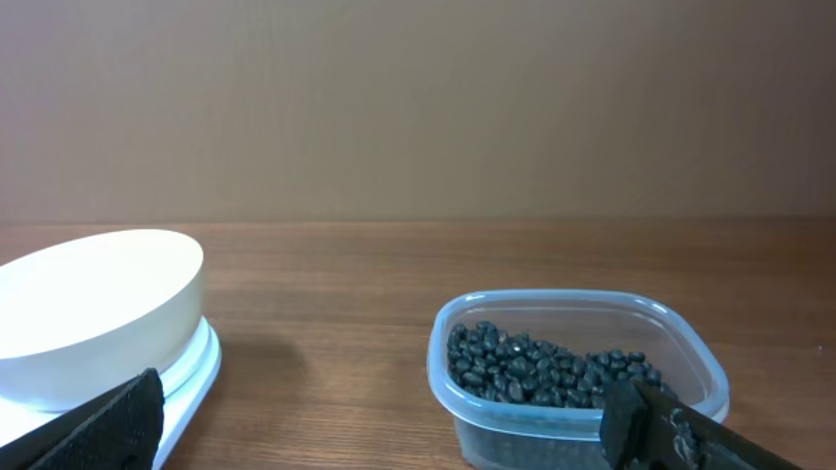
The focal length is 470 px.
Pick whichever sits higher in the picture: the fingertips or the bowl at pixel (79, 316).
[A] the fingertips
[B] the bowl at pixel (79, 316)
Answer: [B]
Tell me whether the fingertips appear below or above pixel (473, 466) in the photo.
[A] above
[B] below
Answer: [A]
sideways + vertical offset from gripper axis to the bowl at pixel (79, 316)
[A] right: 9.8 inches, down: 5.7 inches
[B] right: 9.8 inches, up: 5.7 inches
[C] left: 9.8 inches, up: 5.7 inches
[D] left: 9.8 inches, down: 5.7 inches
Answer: [D]
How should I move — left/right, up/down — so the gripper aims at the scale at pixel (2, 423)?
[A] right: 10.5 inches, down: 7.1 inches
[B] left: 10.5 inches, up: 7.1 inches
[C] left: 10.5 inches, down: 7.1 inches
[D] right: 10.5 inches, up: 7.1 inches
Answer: [C]
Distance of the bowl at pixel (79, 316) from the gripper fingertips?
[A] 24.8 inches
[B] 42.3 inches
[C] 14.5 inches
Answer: [C]
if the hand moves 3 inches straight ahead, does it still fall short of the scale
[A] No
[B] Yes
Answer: [B]
